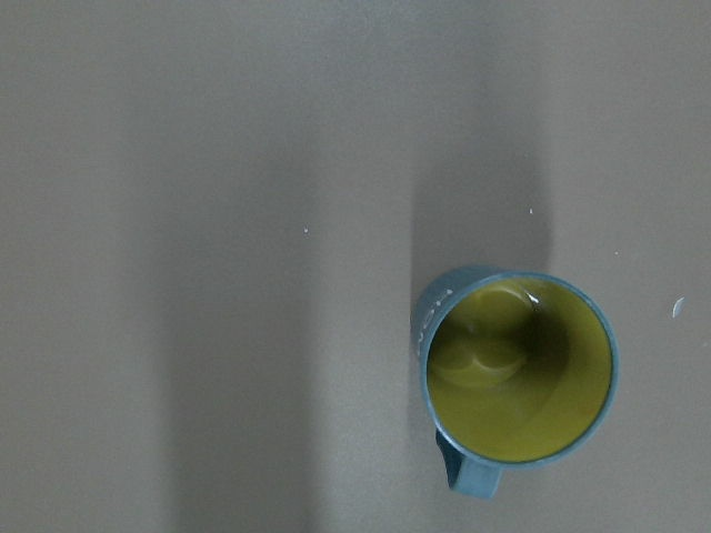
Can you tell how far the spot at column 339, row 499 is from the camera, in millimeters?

321 millimeters from the camera.

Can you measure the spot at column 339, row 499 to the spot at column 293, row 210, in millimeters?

Somewhere around 182 millimeters.

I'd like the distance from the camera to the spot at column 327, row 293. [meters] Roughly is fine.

Depth: 0.31 meters.

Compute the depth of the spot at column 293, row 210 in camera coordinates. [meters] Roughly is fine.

Around 0.31 meters.

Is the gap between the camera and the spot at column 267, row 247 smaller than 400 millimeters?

yes

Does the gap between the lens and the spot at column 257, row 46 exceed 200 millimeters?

yes

